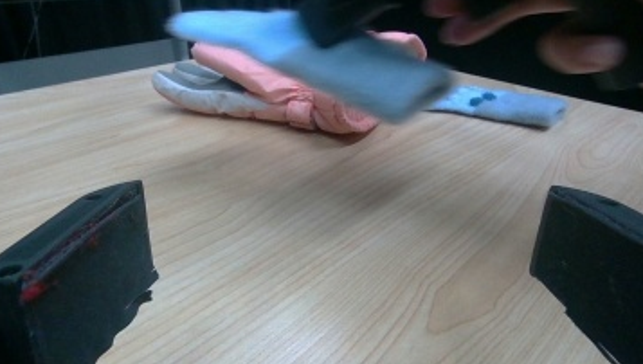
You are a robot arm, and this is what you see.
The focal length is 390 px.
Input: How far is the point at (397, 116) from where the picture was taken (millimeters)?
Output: 169 mm
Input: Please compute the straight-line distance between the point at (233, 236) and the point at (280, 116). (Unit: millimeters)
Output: 145 mm
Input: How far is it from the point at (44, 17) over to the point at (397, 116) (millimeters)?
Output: 1662 mm
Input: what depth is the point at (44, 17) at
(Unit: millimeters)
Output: 1350 mm
